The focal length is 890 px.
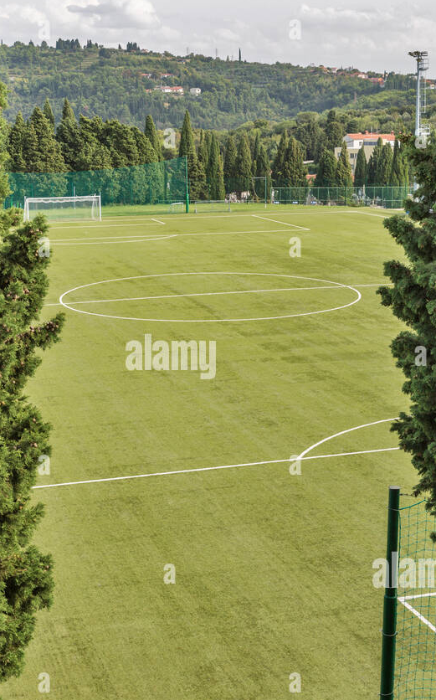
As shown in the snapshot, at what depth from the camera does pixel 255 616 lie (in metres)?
13.1

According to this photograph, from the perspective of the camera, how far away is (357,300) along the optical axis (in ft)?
119

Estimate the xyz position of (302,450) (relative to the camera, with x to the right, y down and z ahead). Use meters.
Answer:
(1.87, 2.24, 19.79)

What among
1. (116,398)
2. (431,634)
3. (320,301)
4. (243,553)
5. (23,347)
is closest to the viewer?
(23,347)

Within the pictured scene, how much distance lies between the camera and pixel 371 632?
1275 centimetres

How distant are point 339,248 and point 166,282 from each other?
14.2 m

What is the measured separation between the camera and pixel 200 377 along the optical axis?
25.7 metres

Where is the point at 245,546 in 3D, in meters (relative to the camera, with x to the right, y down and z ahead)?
(0.48, 3.39, 15.24)

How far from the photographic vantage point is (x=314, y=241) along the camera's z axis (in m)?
53.4

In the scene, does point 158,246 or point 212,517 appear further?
point 158,246

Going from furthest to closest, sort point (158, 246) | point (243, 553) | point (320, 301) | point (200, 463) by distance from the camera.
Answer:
point (158, 246) > point (320, 301) > point (200, 463) > point (243, 553)

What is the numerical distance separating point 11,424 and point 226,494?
9910 mm

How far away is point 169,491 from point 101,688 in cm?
643

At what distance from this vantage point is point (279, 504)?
16.9m

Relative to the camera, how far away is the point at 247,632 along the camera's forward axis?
41.6ft

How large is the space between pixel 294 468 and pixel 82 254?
3332cm

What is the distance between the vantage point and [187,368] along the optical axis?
1054 inches

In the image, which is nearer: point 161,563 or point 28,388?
point 161,563

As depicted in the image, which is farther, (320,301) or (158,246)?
(158,246)

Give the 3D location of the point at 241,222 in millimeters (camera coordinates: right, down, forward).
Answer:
(1687, -9323, 65944)

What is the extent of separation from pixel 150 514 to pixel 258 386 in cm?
864

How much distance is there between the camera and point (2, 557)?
310 inches

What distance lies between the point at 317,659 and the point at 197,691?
1762 millimetres
